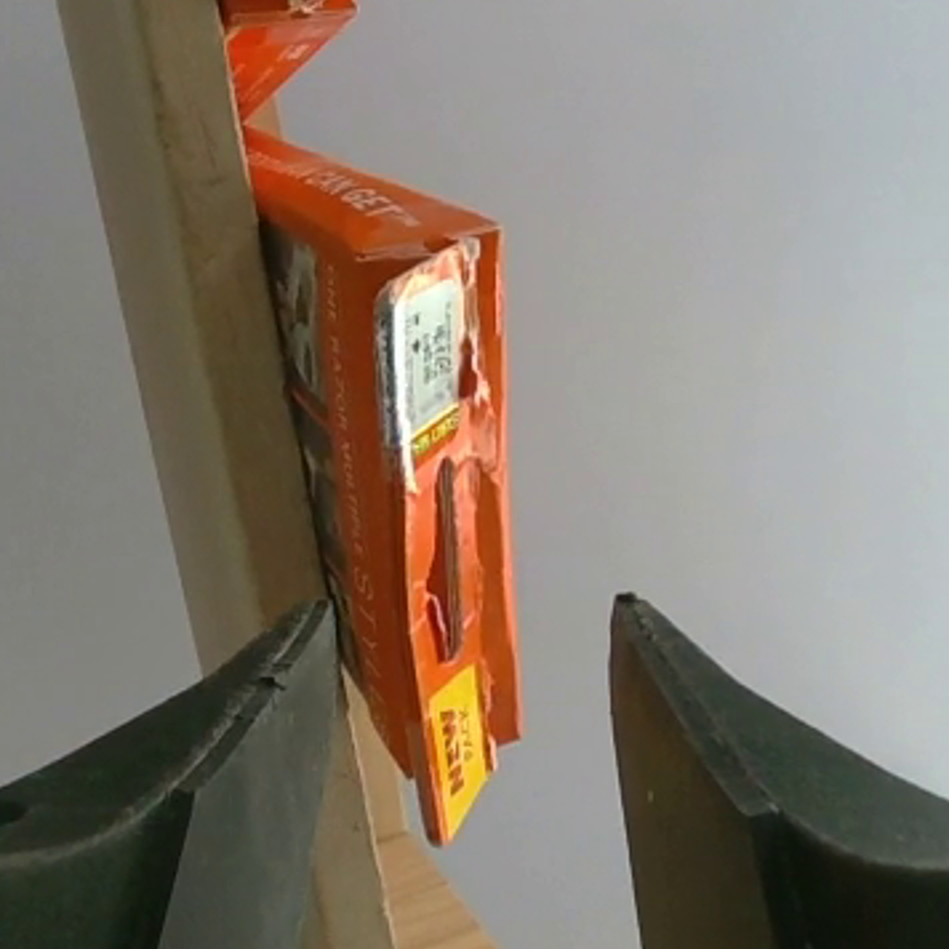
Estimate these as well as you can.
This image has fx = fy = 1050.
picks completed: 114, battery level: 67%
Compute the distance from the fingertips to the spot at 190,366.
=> 87 millimetres
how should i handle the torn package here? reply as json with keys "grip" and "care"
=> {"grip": "hold it gently by the intact sides", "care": "avoid pulling on the ripped cardboard or the loose flap"}
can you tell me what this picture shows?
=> a worn orange box with torn cardboard sits against a wooden board, with two dark gripper jaws open in front and a plain grey background.
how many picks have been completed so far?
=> 114 picks have been completed so far.
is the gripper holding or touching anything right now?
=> nothing, the jaws look empty
